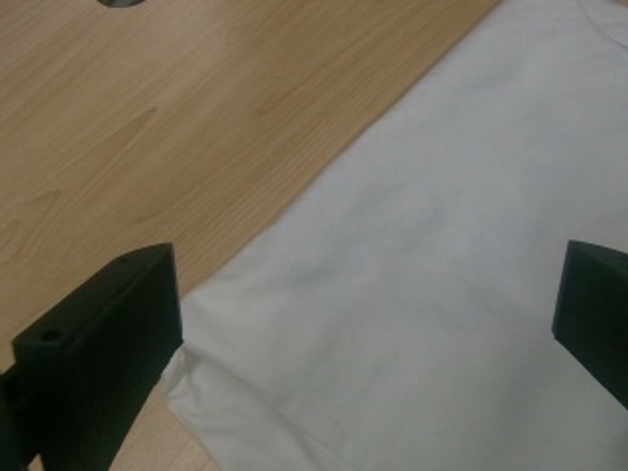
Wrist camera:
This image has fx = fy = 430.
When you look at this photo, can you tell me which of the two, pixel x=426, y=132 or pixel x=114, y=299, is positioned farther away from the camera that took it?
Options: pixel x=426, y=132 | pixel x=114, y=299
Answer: pixel x=426, y=132
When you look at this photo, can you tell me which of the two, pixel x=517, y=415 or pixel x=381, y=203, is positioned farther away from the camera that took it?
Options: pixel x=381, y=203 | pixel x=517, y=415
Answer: pixel x=381, y=203
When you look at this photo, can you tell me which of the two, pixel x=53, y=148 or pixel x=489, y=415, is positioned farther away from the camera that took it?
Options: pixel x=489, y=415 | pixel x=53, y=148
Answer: pixel x=53, y=148
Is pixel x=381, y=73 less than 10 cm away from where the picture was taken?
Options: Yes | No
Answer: No
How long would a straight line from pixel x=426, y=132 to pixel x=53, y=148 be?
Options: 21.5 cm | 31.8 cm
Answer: 21.5 cm
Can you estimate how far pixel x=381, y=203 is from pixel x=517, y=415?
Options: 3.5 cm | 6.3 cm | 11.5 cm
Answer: 11.5 cm
